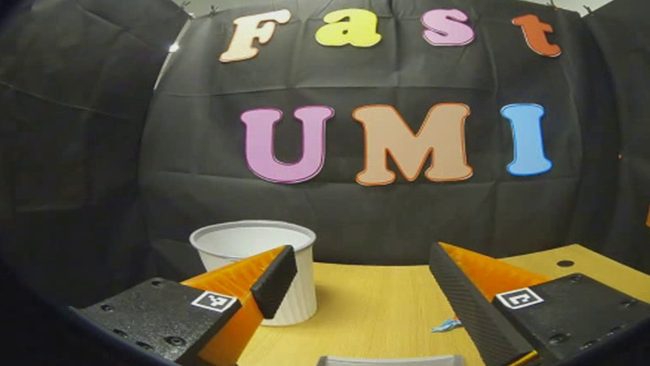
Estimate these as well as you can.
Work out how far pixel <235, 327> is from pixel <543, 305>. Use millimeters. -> about 98 millimeters
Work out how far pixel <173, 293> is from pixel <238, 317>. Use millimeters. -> about 25 millimeters
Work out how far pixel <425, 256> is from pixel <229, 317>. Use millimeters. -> about 646 millimeters
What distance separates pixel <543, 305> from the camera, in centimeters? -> about 5.2 centimeters
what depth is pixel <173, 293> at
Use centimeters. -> about 7.8 centimeters
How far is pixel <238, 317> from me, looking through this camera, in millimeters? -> about 81 millimeters
